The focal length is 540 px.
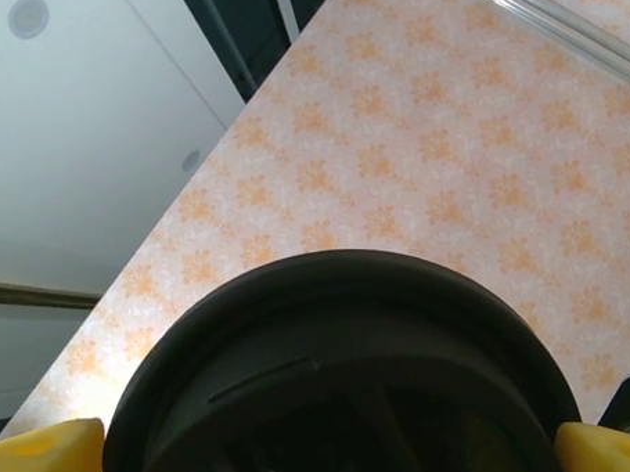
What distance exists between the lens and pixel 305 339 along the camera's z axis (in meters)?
0.08

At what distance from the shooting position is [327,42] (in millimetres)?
864

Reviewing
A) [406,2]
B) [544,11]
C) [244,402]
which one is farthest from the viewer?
[406,2]

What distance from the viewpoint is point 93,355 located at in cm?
82.0

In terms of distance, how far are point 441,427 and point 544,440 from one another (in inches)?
0.62

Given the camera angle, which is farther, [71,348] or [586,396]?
[71,348]

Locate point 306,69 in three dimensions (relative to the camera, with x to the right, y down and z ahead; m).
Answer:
(-0.012, -0.262, 0.860)

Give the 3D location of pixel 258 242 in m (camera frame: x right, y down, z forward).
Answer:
(-0.085, 0.011, 0.819)

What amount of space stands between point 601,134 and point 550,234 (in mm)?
170

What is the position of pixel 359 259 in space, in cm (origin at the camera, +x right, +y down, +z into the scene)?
(0.8, 0.4, 9.1)

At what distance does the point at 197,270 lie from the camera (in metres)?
0.82

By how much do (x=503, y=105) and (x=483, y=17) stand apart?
0.15 m

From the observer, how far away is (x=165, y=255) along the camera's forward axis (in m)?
0.84

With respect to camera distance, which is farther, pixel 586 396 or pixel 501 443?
pixel 586 396

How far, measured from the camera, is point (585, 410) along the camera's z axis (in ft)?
2.36

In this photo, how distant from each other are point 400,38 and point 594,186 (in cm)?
37.0

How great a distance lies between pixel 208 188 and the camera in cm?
84.6

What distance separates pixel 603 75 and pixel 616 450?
2.831 feet

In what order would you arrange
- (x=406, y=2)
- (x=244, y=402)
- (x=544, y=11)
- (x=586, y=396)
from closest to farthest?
1. (x=244, y=402)
2. (x=586, y=396)
3. (x=544, y=11)
4. (x=406, y=2)

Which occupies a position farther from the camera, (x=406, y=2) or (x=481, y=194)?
(x=406, y=2)

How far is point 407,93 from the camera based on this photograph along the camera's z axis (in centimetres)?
83.2

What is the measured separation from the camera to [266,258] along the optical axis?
2.665 ft

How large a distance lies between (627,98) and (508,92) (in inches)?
6.84
